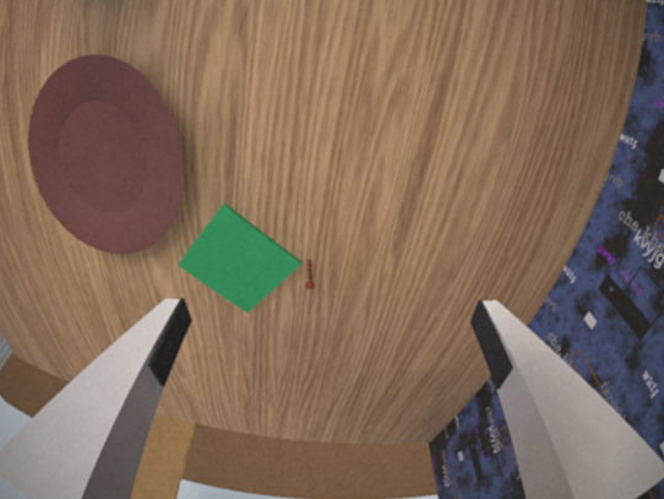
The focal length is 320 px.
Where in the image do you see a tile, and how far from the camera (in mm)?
(238, 260), 299 mm

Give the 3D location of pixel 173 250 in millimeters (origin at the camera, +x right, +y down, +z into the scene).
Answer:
(-163, 2, 298)

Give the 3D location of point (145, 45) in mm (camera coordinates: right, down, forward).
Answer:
(-153, -165, 190)

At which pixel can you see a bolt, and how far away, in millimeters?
[309,282], 312 millimeters

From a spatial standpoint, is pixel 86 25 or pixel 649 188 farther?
pixel 649 188

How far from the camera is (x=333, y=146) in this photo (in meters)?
0.24

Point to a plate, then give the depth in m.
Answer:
(107, 155), 0.235 m

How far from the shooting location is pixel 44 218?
0.895 feet

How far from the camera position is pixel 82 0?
154mm

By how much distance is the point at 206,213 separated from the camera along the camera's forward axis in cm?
27.6

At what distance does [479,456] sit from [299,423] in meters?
0.31

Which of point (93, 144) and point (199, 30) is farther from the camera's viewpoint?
point (93, 144)

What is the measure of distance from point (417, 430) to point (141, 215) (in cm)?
57.7

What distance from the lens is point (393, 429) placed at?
516mm

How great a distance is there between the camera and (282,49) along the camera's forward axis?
0.662 feet

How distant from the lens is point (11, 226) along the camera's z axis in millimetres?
276

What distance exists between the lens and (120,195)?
0.26m

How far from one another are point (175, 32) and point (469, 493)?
70.0 centimetres

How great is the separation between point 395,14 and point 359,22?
0.03 meters
